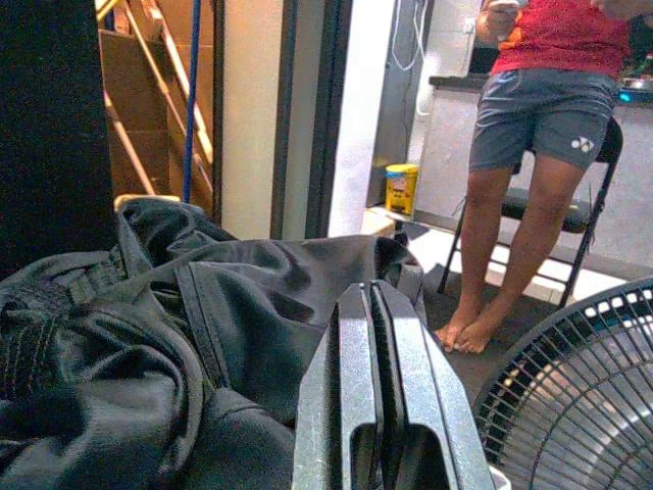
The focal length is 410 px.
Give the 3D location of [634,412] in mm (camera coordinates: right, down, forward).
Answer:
(202, 112, 270)

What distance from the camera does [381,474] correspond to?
7.2cm

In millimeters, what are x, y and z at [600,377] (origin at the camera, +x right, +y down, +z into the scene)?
(187, 92, 280)

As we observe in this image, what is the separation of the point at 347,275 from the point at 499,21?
3.527ft

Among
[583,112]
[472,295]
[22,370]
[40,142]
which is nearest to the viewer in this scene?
[22,370]

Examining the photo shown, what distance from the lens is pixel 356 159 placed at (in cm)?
117.6

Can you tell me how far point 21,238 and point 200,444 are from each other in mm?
294

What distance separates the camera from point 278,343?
0.616 feet

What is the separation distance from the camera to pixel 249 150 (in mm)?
1040

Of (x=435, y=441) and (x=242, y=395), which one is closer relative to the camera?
(x=435, y=441)

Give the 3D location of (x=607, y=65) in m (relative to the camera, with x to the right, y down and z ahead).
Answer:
(0.724, -0.451, 1.051)

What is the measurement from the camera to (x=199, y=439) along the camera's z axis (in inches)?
5.54

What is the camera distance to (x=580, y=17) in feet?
3.429

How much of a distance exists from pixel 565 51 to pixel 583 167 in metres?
0.306

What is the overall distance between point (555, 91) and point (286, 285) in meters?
1.093

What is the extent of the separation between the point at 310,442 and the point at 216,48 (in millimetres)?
1160

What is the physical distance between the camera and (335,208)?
3.792 feet

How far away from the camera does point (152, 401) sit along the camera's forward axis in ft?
0.445

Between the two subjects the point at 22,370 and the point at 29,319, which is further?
the point at 29,319

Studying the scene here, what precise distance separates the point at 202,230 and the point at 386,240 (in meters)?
0.150

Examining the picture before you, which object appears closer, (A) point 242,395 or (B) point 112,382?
(B) point 112,382

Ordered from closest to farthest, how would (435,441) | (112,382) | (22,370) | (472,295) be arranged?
(435,441), (112,382), (22,370), (472,295)

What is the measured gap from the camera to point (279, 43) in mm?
911
